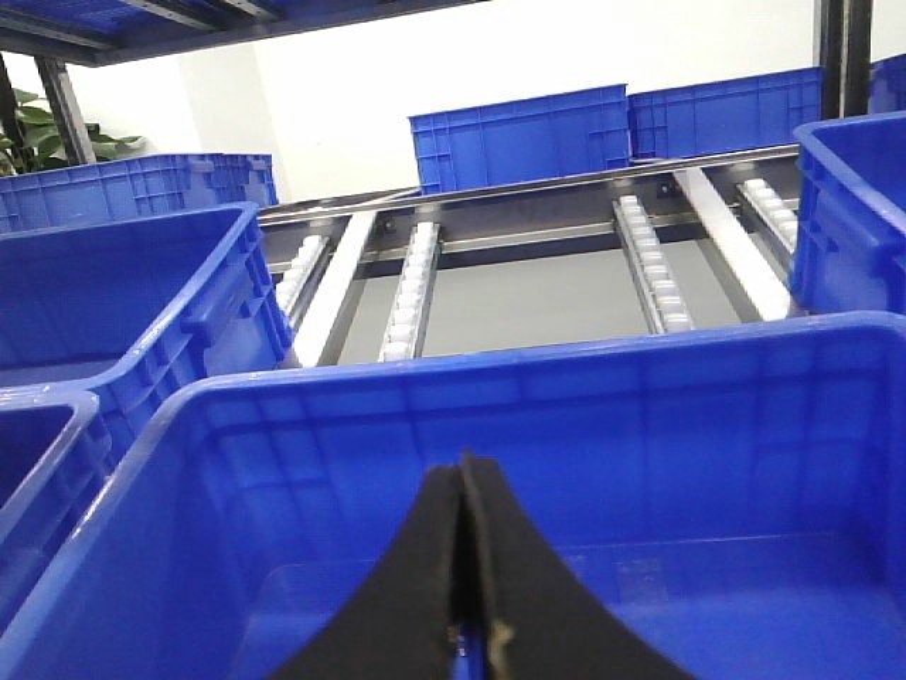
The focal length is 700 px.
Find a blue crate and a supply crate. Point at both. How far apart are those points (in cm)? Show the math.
Blue crate: pixel (574, 133), depth ≈ 139.1 cm
Supply crate: pixel (146, 184), depth ≈ 148.1 cm
Offset across the image ≈ 89.1 cm
Depth offset = 148.1 − 139.1 = 9.0 cm
Straight-line distance = √(offset across the image² + depth offset²) = √(89.1² + 9.0²) = 89.6 cm
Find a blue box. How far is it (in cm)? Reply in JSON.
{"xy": [753, 112], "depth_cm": 164.4}
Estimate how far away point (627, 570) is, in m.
0.460
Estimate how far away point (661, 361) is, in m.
0.396
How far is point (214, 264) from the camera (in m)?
0.604
